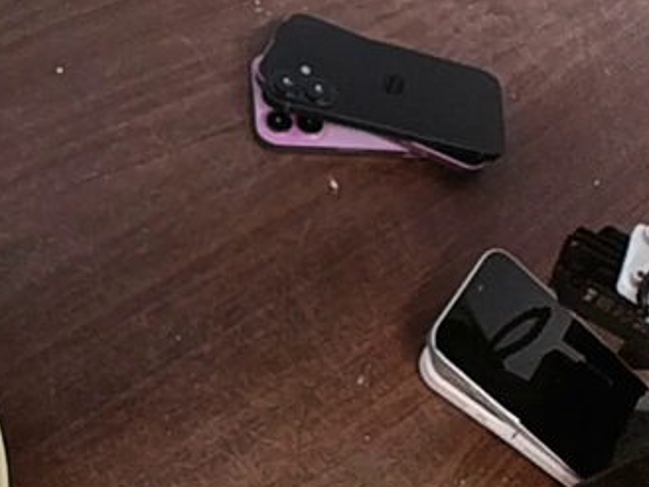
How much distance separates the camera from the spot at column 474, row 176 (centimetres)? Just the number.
39.5
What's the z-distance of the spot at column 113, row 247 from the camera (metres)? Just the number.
0.322
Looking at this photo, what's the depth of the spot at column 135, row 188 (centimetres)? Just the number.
34.1
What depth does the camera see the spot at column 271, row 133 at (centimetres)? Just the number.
36.8
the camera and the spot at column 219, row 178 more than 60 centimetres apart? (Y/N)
N
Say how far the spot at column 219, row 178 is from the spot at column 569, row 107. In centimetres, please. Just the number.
25.8
